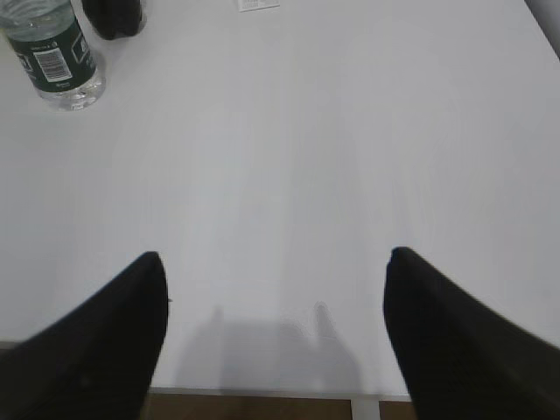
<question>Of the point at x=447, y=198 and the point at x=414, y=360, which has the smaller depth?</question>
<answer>Pretty sure it's the point at x=414, y=360.</answer>
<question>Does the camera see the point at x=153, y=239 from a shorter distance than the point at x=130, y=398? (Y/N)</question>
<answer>N</answer>
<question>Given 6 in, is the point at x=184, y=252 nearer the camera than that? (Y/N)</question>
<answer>N</answer>
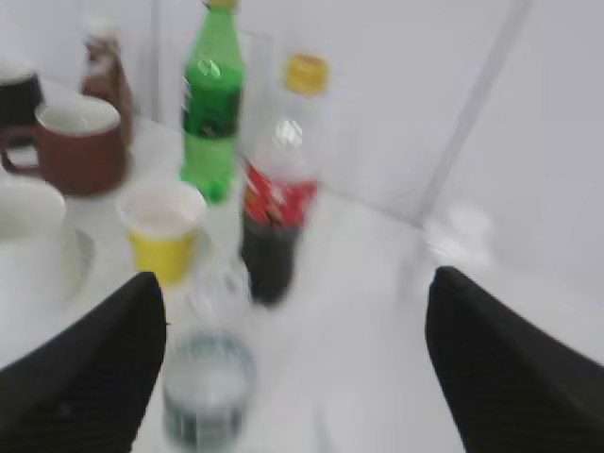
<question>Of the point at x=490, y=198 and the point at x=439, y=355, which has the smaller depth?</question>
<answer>Pretty sure it's the point at x=439, y=355.</answer>
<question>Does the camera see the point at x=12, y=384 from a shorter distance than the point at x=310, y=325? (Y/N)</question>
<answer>Y</answer>
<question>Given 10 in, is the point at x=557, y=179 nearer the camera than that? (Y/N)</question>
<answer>N</answer>
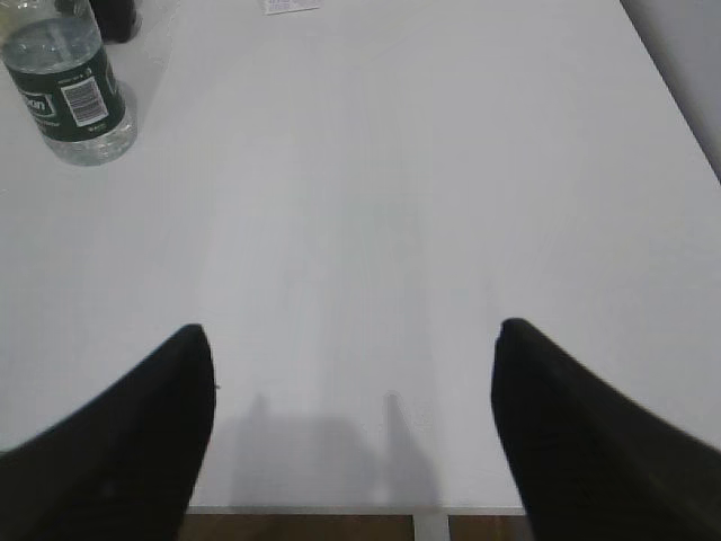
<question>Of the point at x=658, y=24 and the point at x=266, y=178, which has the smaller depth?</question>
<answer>Pretty sure it's the point at x=266, y=178.</answer>
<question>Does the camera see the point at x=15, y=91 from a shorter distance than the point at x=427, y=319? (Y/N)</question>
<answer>N</answer>
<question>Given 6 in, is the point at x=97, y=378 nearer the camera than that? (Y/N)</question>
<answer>N</answer>
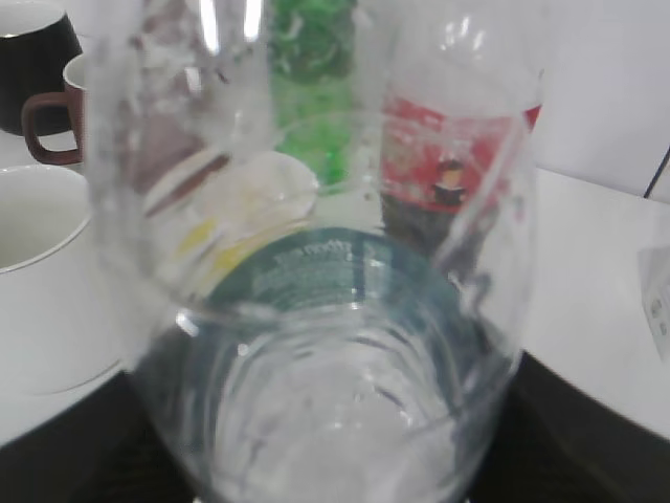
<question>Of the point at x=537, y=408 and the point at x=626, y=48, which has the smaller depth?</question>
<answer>Pretty sure it's the point at x=537, y=408.</answer>
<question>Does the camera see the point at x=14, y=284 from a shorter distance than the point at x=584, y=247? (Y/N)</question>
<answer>Y</answer>
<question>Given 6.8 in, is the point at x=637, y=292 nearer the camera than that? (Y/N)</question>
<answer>N</answer>
